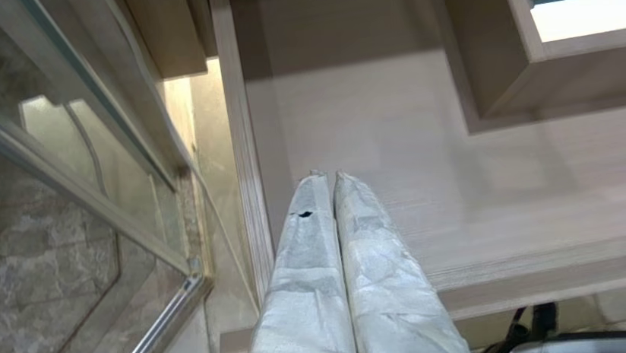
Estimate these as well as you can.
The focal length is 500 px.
Q: Tell me the distance from the viewpoint to pixel column 103, row 346.
A: 629 millimeters
Q: Tell me the distance from the viewpoint to pixel column 42, row 170.
A: 278 millimeters
Q: Tell me the distance from the viewpoint to pixel column 480, row 256.
A: 493 millimeters
Q: Tell me the distance from the viewpoint to pixel column 219, row 233.
A: 743 millimeters
Q: Tell me the distance from the viewpoint to pixel column 201, row 291.
A: 682 millimeters
Q: Tell me the distance from the viewpoint to pixel column 613, row 191.
A: 532 millimeters
Q: Not the pixel distance, the real one: how far is pixel column 42, row 170 from pixel column 219, row 233?
A: 475 millimeters
Q: Could you estimate how far pixel column 213, row 278 is from the camera?
A: 705 millimeters
